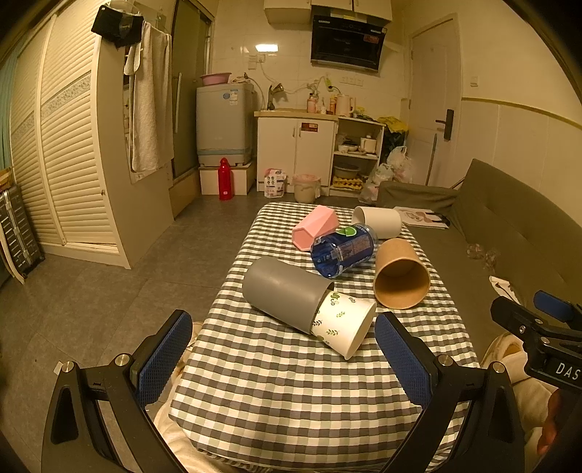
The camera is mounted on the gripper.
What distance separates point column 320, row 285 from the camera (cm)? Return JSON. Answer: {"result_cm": 24.5}
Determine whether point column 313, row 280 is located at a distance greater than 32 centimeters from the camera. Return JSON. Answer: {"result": false}
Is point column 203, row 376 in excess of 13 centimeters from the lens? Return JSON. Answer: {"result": true}
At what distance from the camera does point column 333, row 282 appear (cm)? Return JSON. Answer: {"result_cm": 25.9}
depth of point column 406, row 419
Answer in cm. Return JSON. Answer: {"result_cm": 15.8}
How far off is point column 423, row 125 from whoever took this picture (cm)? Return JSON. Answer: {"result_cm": 152.8}
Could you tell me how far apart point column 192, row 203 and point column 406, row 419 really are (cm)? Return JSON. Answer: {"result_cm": 208.0}
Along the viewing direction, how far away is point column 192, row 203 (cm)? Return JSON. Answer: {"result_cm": 190.9}
